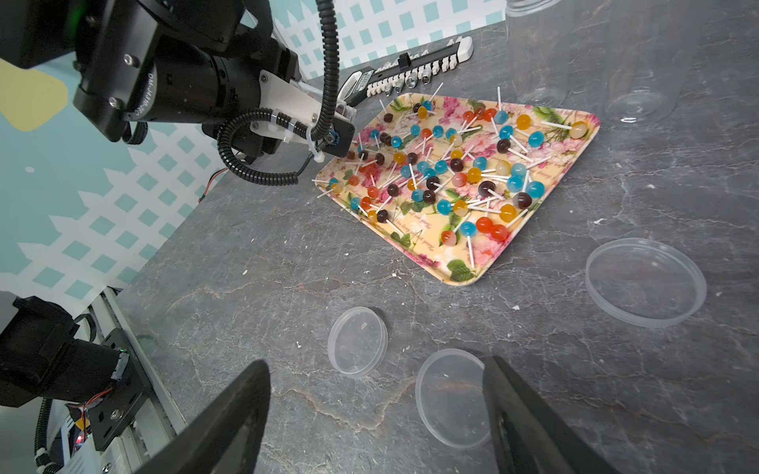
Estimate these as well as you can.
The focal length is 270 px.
L/R of the floral tray located at <460, 279> w.r.t. gripper:
right
the floral tray located at <460, 279> observed depth:
23.3 centimeters
